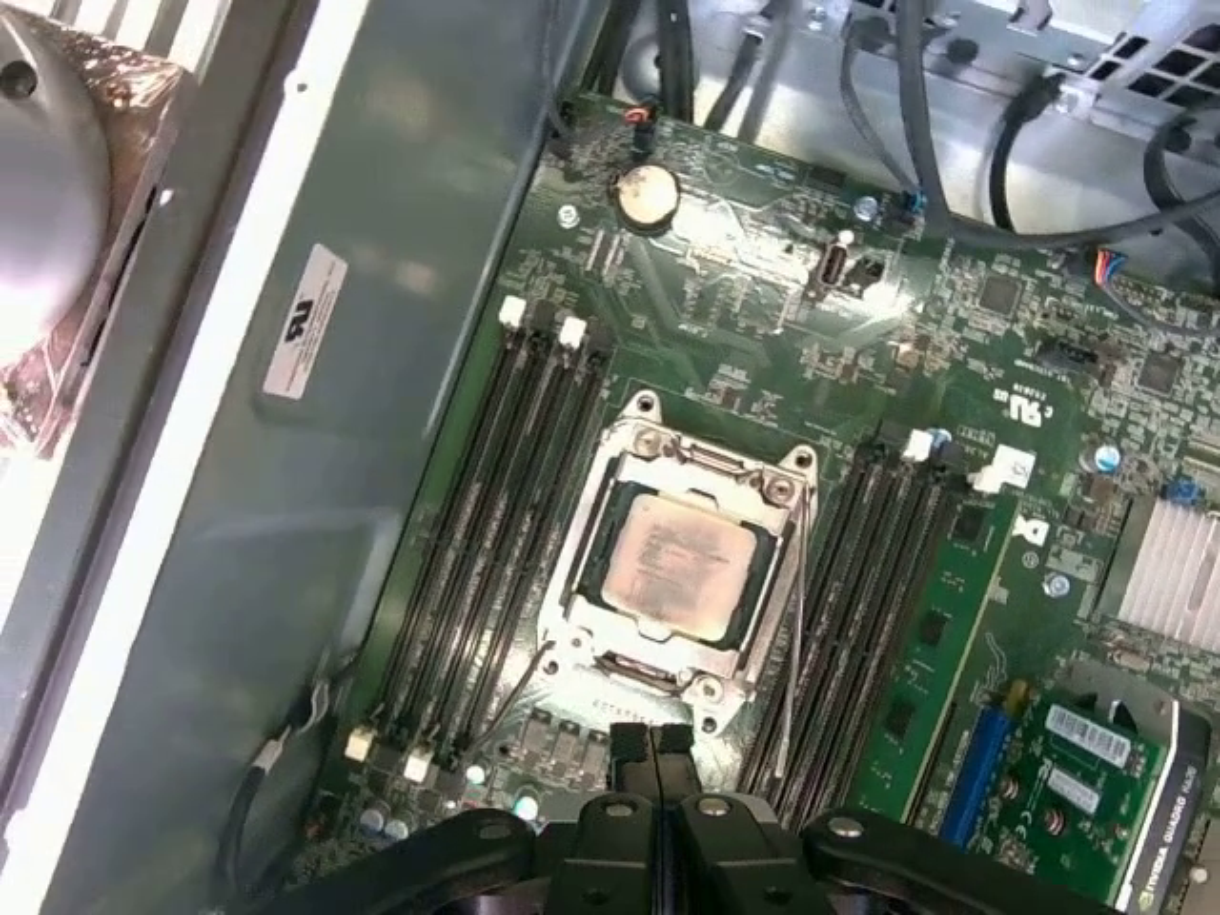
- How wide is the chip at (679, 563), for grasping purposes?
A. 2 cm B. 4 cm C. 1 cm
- B.
